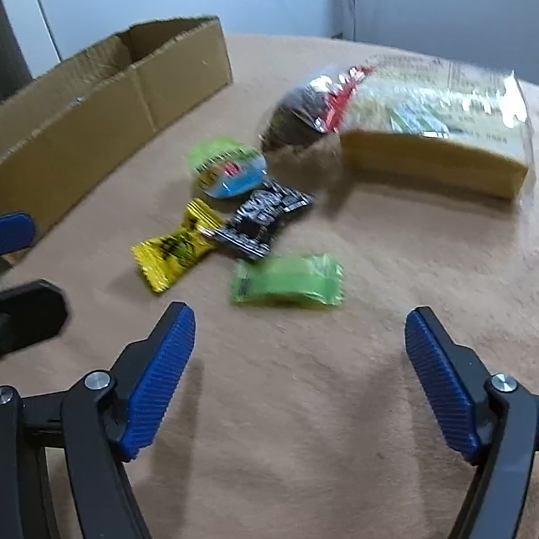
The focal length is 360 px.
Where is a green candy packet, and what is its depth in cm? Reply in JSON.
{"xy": [296, 279], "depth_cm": 14.6}
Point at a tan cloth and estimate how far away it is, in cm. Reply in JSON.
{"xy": [299, 474], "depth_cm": 9.6}
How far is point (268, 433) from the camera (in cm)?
10.8
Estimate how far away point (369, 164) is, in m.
0.193
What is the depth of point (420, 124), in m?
0.173
